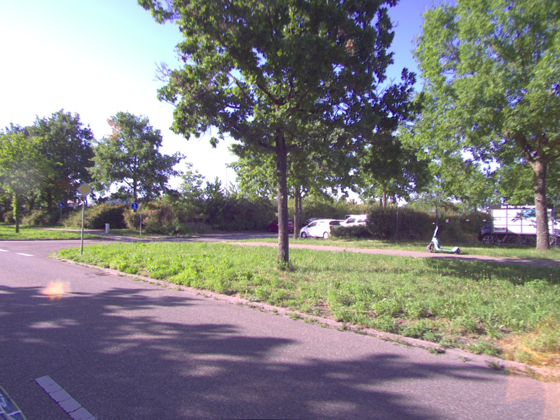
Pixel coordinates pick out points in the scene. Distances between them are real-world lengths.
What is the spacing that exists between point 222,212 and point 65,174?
20.7 meters

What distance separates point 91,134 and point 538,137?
44895 millimetres

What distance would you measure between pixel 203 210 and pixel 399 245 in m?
24.4

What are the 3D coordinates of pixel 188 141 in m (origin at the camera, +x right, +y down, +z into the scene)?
(-2.60, -1.87, 9.72)

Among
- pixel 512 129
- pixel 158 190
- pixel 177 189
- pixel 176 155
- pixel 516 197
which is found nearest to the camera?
pixel 512 129

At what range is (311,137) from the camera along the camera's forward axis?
32.0ft

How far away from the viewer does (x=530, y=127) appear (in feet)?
43.4

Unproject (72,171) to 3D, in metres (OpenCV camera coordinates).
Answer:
(-26.20, -4.75, 42.95)

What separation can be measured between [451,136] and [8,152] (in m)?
29.8

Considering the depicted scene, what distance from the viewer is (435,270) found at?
31.8ft

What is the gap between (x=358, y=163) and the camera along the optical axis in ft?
33.4

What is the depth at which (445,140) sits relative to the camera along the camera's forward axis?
14.2 metres

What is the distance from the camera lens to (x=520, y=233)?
17.4 metres

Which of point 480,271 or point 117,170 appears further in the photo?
point 117,170

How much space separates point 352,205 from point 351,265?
140ft

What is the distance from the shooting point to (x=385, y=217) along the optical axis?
21.1 m

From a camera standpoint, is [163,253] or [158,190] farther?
[158,190]

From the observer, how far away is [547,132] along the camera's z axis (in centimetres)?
1134

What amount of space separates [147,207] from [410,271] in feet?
89.8

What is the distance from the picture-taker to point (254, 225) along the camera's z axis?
3984cm

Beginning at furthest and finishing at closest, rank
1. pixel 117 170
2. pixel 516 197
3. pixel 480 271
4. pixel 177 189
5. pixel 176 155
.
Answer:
pixel 516 197 > pixel 177 189 > pixel 176 155 > pixel 117 170 > pixel 480 271

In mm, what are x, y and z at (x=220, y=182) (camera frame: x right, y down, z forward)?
(-6653, -2984, 38670)
